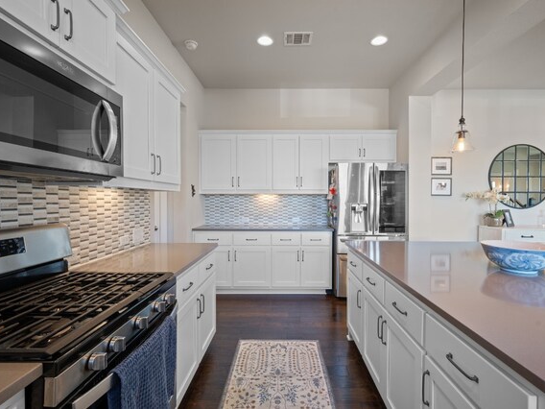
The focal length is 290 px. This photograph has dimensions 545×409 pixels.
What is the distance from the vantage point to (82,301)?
1084 mm

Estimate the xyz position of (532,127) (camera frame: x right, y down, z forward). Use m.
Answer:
(4.03, -1.20, 4.30)

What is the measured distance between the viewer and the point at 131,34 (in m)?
1.63

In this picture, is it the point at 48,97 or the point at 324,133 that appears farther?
the point at 324,133

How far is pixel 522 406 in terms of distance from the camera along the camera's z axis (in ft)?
2.19

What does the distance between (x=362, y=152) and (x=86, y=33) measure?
3.55 meters

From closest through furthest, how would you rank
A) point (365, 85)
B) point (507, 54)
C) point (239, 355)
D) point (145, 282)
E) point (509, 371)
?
point (509, 371) < point (145, 282) < point (239, 355) < point (507, 54) < point (365, 85)

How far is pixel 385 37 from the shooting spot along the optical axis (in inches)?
117

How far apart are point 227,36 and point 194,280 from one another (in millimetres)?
2514

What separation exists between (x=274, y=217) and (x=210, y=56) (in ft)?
7.69

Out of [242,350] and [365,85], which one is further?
[365,85]

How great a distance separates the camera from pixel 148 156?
1.88 meters

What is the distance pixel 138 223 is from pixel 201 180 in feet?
5.99

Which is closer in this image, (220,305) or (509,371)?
(509,371)

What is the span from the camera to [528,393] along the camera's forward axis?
26.0 inches

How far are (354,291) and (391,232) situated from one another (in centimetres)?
163

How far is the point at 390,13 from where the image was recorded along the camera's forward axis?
2.59 m

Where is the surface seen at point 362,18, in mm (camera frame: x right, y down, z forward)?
(851, -1754, 2670)

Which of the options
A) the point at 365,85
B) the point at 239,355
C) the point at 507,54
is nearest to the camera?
the point at 239,355

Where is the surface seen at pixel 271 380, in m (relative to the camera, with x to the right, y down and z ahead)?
(-0.01, 1.27, 2.07)

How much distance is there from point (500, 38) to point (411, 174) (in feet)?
5.59

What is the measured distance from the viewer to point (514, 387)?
2.28 feet

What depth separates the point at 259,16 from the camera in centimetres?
267
